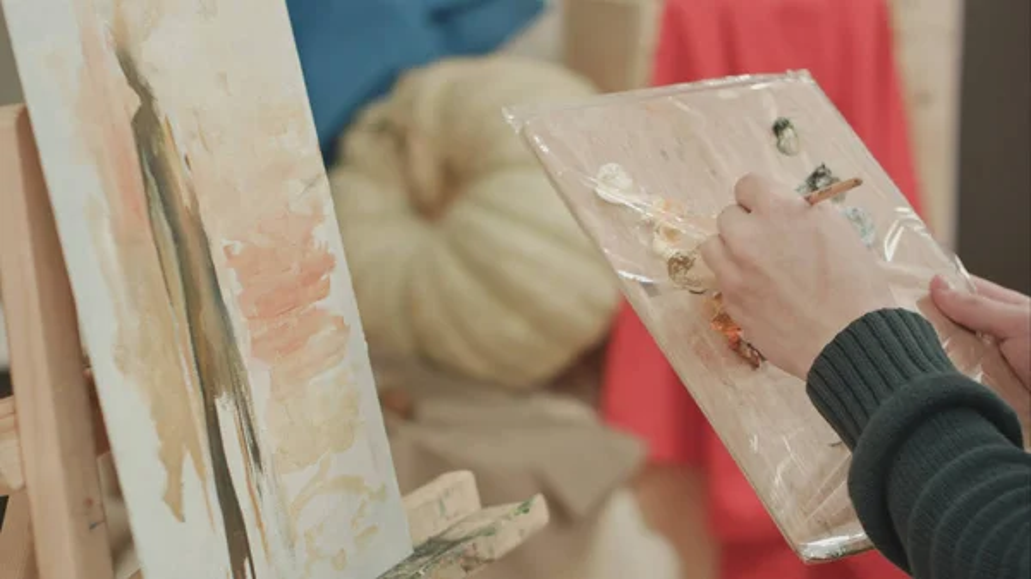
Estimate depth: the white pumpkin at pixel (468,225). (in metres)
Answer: around 1.450 metres
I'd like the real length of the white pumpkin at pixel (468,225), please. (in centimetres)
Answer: around 31.0 centimetres
